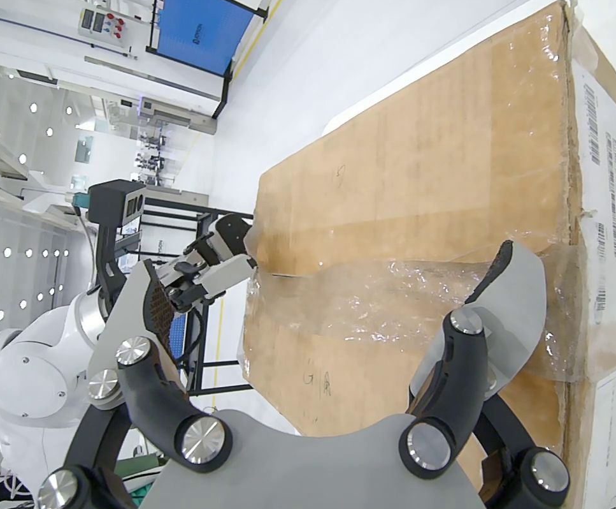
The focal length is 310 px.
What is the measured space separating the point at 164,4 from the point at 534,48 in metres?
4.26

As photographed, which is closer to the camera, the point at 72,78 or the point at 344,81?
the point at 344,81

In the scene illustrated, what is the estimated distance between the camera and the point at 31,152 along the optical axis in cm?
421.0

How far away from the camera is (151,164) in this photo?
4.66 meters

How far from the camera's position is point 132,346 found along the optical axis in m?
0.08

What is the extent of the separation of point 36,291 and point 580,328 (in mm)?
6578

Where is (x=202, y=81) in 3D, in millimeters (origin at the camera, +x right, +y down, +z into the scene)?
(-1434, -2261, 3909)

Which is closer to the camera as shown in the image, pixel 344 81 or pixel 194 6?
pixel 344 81

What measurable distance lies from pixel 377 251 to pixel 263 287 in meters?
0.17

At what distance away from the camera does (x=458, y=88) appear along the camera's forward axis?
5.16 inches

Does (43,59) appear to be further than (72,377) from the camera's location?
Yes

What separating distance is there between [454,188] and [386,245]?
5.1cm

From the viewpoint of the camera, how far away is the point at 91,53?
3308mm

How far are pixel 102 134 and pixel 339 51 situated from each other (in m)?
4.27

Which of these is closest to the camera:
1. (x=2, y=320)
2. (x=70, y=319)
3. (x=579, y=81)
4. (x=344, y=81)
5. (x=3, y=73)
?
(x=579, y=81)

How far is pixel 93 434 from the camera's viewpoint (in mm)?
76

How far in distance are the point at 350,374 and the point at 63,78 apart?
4.83 metres

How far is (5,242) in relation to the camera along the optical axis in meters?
4.39

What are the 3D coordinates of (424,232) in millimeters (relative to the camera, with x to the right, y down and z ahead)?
(56, -10, 147)

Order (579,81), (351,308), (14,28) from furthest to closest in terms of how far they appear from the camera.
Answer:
(14,28), (351,308), (579,81)

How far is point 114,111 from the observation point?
13.999 ft

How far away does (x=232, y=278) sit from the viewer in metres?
0.26

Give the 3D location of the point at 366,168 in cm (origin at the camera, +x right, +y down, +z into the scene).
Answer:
(3.4, -5.4, 18.8)
